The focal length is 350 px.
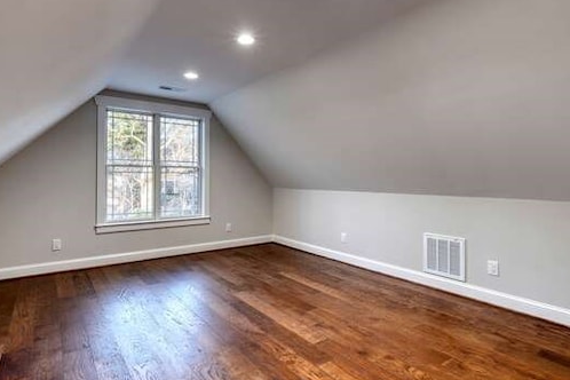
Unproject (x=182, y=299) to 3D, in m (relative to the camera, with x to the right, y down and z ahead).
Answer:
(-0.97, 1.02, 3.26)

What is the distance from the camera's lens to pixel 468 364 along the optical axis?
226cm

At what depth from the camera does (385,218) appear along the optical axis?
4.19 meters

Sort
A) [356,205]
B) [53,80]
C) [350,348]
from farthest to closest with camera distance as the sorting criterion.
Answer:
1. [356,205]
2. [350,348]
3. [53,80]

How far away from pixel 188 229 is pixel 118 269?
3.66 ft

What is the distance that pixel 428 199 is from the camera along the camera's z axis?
3.76m

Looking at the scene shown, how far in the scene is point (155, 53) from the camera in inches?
115

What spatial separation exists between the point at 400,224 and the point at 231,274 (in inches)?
79.2

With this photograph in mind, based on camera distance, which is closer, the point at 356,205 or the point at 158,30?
the point at 158,30

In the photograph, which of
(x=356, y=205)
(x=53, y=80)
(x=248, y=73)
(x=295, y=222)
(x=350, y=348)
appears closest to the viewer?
(x=53, y=80)

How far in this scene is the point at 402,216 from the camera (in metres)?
4.01

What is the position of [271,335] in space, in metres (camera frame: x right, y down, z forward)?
(-0.10, 1.05, 2.56)

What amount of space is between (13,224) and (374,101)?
13.1 ft

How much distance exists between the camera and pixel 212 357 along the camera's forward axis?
2.26 m

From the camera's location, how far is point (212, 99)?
4.61 m

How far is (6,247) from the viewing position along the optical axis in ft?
12.0

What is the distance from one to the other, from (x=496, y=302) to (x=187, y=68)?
361 cm

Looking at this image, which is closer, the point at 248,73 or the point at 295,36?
the point at 295,36

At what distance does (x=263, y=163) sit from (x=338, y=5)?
11.0 ft

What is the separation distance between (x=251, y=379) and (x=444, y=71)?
2362 millimetres

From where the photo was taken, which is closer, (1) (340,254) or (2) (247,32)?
(2) (247,32)

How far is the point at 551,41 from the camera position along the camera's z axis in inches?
77.8

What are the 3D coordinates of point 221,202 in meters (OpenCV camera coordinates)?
(-0.98, 0.18, 5.31)
